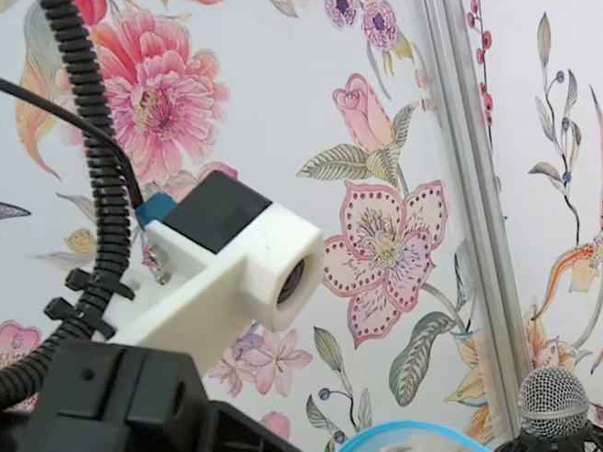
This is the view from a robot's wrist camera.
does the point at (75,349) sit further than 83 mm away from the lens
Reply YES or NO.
YES

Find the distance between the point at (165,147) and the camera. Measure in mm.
574 mm

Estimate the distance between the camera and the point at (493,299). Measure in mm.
662 mm

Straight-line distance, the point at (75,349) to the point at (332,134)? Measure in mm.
486 mm

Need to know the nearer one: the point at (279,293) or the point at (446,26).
The point at (279,293)

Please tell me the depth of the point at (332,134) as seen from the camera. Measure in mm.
621 mm

